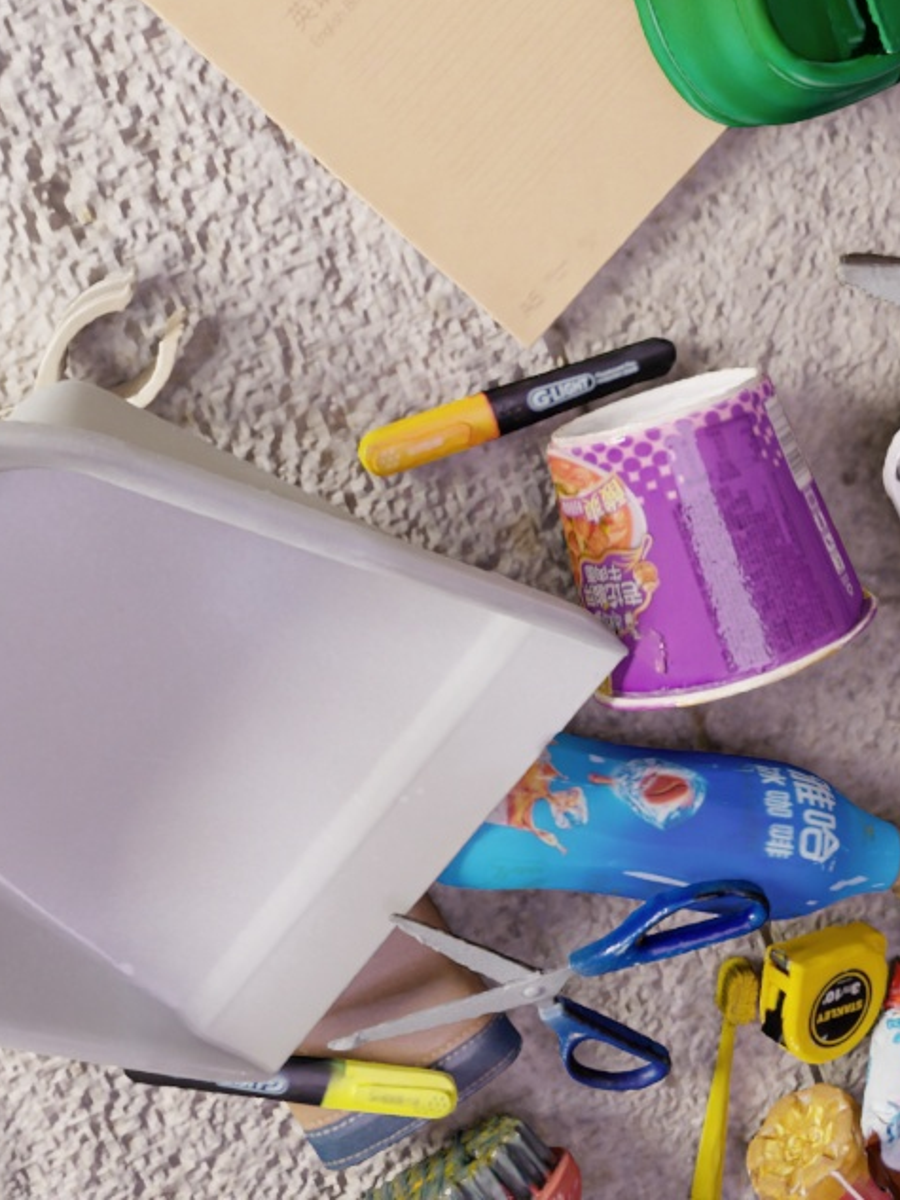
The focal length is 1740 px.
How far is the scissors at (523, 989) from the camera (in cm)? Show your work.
Edges: (334, 1047), (767, 906)
Actual size across the view ≈ 17.2 cm
Apparent size = √((767 - 334)² + (1047 - 906)²) = 455 px
Depth = focal length · actual size / apparent size = 1740 · 17.2 / 455 = 65.8 cm
